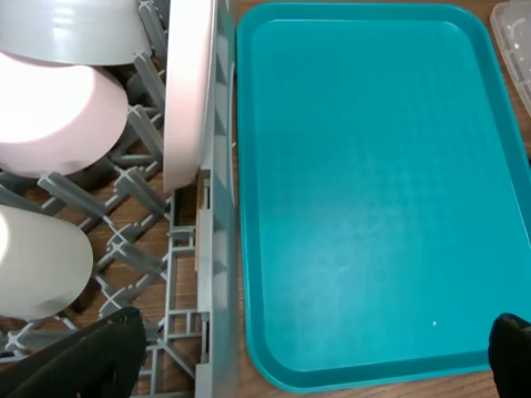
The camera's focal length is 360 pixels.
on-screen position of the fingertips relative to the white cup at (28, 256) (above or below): Below.
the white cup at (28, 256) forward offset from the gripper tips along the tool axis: 11.1 cm.
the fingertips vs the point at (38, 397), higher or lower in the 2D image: Higher.
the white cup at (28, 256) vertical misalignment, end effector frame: Down by 5.6 cm.
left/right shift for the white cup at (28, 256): Left by 17.9 cm.
